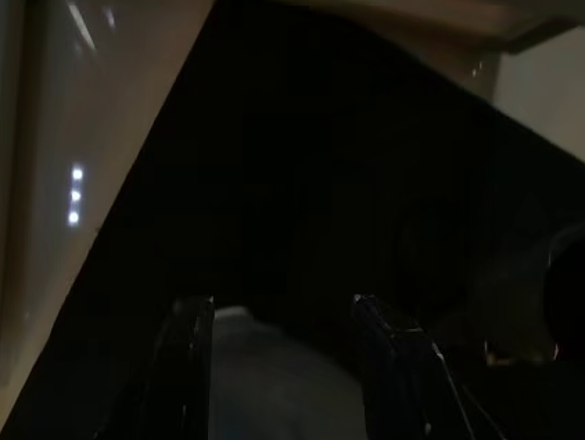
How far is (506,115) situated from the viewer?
746mm

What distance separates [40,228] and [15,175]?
0.062 metres

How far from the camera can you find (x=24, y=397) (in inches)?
22.88

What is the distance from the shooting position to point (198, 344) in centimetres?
8.3

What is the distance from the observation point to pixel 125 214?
615mm

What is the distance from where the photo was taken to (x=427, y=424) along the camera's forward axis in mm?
71

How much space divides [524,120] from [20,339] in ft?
2.223

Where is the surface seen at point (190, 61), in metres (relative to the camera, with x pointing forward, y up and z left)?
(0.628, 0.177, 0.116)

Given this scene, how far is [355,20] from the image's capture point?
2.199 ft

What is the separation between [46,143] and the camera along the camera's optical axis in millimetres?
583

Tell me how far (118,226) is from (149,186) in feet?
0.187

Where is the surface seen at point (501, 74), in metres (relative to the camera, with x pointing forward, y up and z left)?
(0.753, 0.187, -0.268)

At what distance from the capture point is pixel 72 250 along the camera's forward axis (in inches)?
23.40

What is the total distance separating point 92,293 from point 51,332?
6.1 cm

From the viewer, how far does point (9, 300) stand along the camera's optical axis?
1.882 feet

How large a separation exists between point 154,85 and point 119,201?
0.135 m

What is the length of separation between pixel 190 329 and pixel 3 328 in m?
0.579

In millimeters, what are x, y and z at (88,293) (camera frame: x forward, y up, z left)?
(604, -83, 230)
